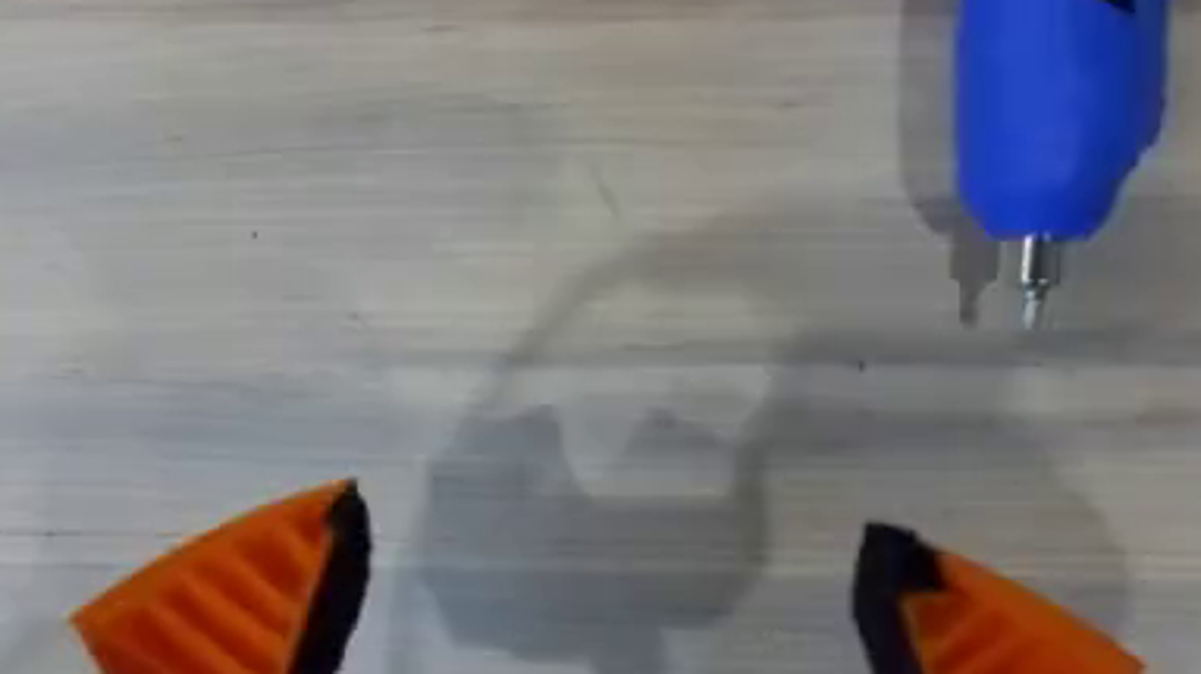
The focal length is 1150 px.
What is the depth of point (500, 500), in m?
0.313
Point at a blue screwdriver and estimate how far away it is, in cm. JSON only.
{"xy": [1061, 51], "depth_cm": 24.9}
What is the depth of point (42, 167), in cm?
30.7
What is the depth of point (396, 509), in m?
0.315
